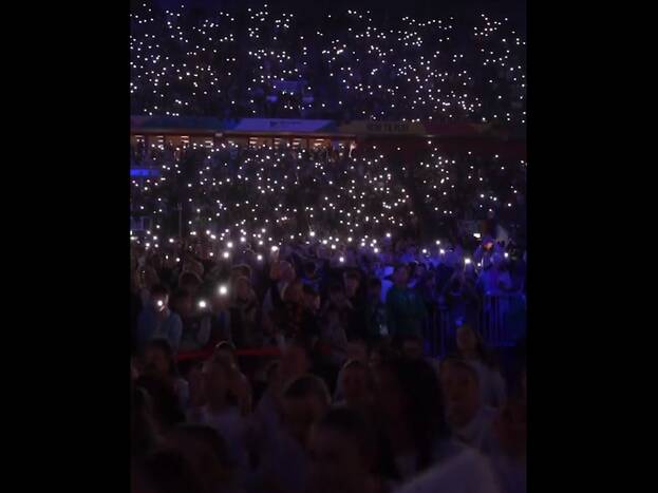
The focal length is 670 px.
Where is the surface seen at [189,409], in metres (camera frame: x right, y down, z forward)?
(-0.62, 0.72, 2.99)

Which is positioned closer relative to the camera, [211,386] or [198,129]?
[211,386]

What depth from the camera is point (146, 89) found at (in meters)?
3.49

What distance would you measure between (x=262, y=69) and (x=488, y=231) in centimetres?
155

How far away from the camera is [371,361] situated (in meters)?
3.24

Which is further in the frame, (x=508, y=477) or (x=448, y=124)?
(x=448, y=124)

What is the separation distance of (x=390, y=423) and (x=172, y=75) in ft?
6.89

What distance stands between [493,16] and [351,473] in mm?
2518

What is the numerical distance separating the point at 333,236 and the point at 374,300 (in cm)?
49

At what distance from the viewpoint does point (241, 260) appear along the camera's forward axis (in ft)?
11.8

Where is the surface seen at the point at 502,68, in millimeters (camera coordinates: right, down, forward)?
(969, -998, 3764)

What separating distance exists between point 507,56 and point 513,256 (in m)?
1.11

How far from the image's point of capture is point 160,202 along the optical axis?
346 centimetres

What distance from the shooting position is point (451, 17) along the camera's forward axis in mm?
3770

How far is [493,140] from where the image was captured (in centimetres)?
373

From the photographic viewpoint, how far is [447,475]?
2.98m

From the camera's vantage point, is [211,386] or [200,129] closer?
[211,386]

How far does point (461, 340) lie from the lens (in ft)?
11.0

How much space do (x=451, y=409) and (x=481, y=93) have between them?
178 centimetres

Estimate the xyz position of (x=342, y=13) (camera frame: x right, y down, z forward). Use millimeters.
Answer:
(75, -1268, 3656)

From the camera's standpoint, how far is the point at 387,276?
3.60 metres
